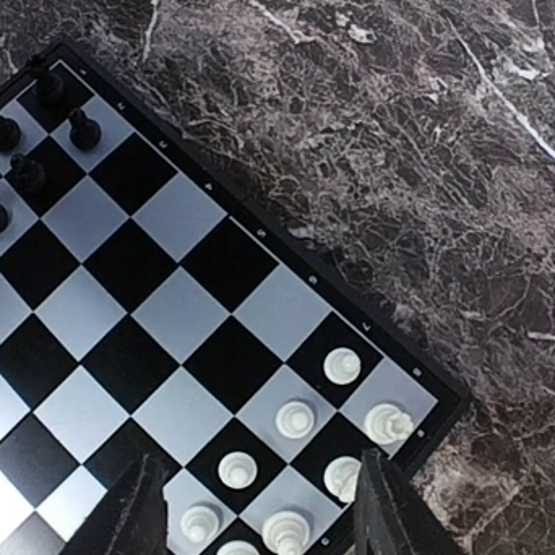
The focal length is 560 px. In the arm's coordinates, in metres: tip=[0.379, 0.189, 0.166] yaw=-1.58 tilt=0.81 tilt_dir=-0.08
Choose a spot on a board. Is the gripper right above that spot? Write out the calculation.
Board: pixel (141, 315)
Where the gripper would land: (240, 443)
Error right in the picture: about -0.044 m
Error up in the picture: about 0.055 m
Picture right, in the arm's axes = (cos(yaw), sin(yaw)) = (cos(-1.58), sin(-1.58)) = (-0.009, -1.000)
Picture up, in the arm's axes = (-sin(yaw), cos(yaw)) = (1.000, -0.009)
Move = error right * picture right + error up * picture up = -0.044 * (-0.009, -1.000) + 0.055 * (1.000, -0.009) = (0.055, 0.044) m
Target = tip + move = (0.379, 0.189) + (0.055, 0.044) = (0.434, 0.233) m
Distance to move = sqrt(0.055^2 + 0.044^2) = 0.070 m
Lined up (within 0.02 m)? 0.070 >= 0.02, so no
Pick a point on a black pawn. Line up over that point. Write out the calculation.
Black pawn: pixel (85, 137)
Where the gripper would land: (240, 443)
Error right in the picture: about -0.076 m
Error up in the picture: about 0.138 m
Picture right, in the arm's axes = (cos(yaw), sin(yaw)) = (cos(-1.58), sin(-1.58)) = (-0.009, -1.000)
Picture up, in the arm's axes = (-sin(yaw), cos(yaw)) = (1.000, -0.009)
Move = error right * picture right + error up * picture up = -0.076 * (-0.009, -1.000) + 0.138 * (1.000, -0.009) = (0.139, 0.075) m
Target = tip + move = (0.379, 0.189) + (0.139, 0.075) = (0.518, 0.264) m
Distance to move = sqrt(0.139^2 + 0.075^2) = 0.158 m
Already lined up (within 0.02 m)? 0.158 >= 0.02, so no
